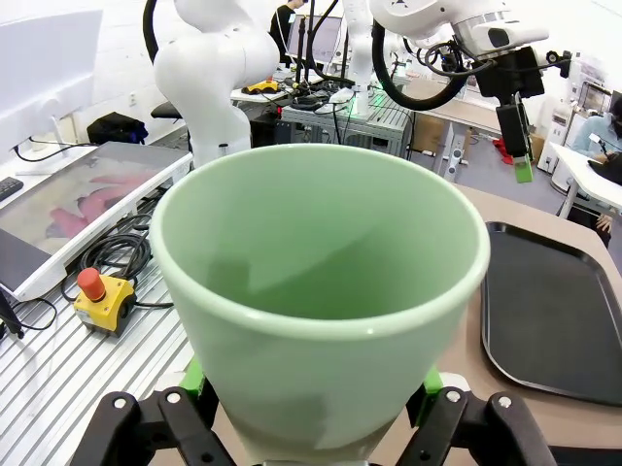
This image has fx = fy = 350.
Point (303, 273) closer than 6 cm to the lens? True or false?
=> False
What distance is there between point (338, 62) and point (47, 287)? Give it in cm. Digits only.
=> 222.9
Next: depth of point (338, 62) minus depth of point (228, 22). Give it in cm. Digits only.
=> 167.6
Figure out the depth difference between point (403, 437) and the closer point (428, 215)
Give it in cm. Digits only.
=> 16.1
